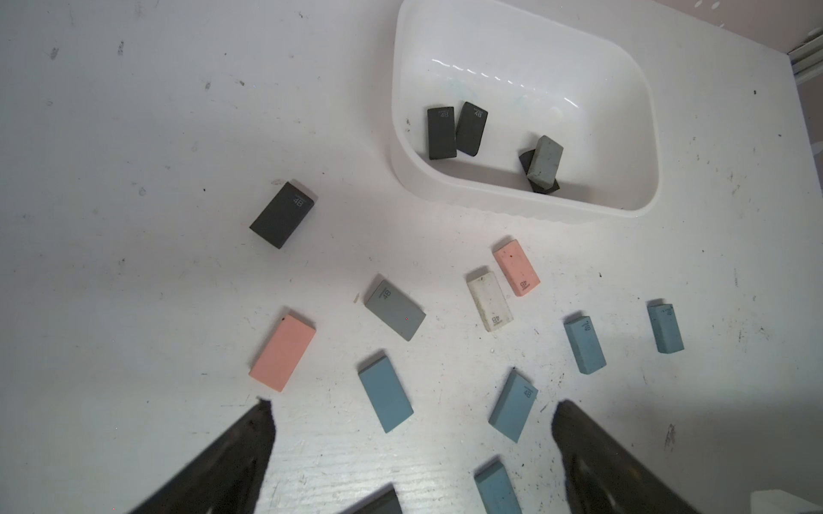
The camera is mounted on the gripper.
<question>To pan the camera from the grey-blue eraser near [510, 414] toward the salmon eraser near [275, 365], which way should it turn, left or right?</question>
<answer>Left</answer>
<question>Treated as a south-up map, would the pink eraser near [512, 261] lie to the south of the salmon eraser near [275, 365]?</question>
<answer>Yes</answer>
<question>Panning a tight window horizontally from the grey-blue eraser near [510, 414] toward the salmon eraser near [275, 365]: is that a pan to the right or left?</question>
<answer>Left</answer>
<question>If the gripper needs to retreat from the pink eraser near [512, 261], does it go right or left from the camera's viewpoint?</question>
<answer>Left</answer>
